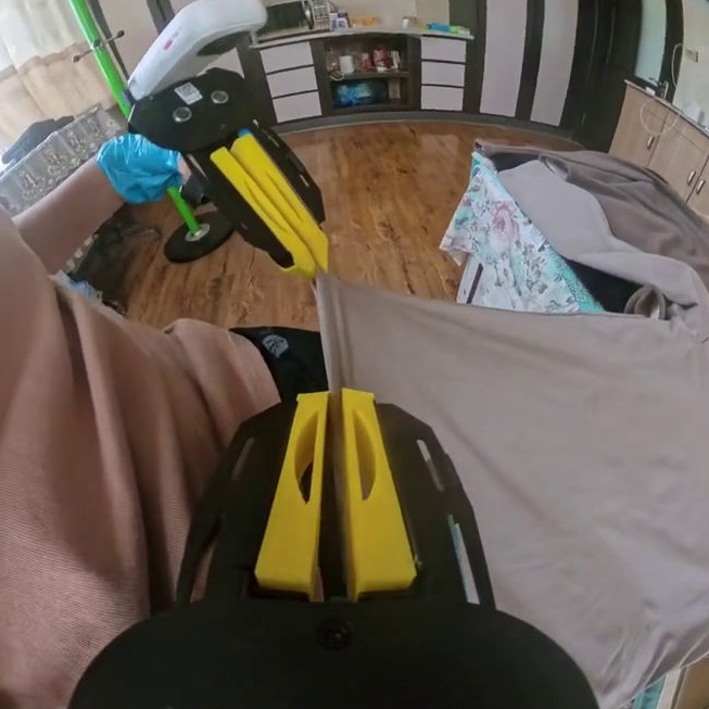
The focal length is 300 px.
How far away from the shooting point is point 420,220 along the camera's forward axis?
5.475 feet

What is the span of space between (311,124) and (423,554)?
3.57 m

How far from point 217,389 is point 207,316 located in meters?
1.34

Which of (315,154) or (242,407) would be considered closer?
(242,407)

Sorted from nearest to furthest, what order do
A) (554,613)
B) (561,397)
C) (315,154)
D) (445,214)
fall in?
(554,613), (561,397), (445,214), (315,154)

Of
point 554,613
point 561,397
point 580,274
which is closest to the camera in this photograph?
point 554,613

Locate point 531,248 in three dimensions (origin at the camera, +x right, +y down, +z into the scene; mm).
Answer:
(409, -256, 627)

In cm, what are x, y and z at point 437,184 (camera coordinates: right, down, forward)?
(57.8, -119.5, 193.3)

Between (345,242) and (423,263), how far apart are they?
42.6cm

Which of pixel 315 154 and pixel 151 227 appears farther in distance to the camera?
pixel 315 154

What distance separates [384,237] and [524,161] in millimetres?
981

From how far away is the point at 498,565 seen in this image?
0.19 metres

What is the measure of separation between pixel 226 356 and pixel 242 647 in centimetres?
22.4

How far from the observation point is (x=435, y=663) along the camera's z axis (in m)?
0.03

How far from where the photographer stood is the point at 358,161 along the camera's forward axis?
217.0 cm

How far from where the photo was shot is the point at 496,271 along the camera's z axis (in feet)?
2.72

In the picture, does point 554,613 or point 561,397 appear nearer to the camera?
point 554,613

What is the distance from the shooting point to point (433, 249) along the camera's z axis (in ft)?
5.00

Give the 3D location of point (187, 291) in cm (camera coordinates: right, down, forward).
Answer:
(-90.0, -36.7, 149.6)

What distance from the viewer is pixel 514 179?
25.20 inches

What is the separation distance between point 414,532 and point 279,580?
3.4 cm

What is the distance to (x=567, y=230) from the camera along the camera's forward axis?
0.51 metres

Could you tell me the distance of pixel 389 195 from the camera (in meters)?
1.84
